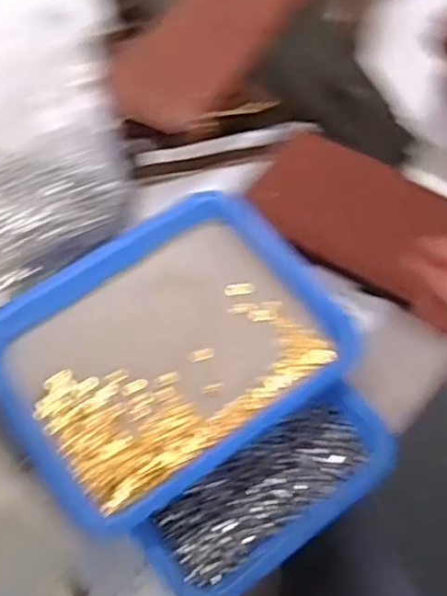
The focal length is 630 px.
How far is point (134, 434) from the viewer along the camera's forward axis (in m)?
0.515

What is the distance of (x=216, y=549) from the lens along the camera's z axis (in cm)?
49.7

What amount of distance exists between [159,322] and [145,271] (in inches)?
2.08

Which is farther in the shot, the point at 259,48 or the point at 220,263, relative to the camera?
the point at 259,48

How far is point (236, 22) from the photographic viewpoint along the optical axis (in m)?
0.683

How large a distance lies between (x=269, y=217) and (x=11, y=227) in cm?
24.9

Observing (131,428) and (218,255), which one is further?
(218,255)

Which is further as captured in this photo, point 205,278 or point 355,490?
point 205,278

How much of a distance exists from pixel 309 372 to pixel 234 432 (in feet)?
0.274

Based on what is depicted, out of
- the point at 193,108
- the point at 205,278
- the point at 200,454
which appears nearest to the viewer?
the point at 200,454

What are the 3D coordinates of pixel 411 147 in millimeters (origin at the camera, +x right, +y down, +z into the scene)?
(188, -149, 675)

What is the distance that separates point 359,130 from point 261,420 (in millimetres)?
332

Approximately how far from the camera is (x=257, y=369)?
54.7 centimetres

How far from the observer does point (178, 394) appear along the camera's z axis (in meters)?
0.536

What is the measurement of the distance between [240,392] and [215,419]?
32 millimetres

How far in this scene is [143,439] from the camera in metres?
0.514

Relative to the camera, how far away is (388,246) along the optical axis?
1.967 feet

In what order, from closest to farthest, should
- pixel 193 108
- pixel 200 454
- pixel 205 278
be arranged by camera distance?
pixel 200 454 → pixel 205 278 → pixel 193 108

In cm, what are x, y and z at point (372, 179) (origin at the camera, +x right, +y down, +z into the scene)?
(13.7, -10.8, 61.7)

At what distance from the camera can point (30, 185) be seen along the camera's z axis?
0.619m

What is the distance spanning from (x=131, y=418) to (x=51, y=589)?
0.147m

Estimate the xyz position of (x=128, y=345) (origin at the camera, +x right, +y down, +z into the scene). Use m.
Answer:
(-0.085, 0.043, 0.557)

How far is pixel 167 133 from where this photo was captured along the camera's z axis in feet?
2.175
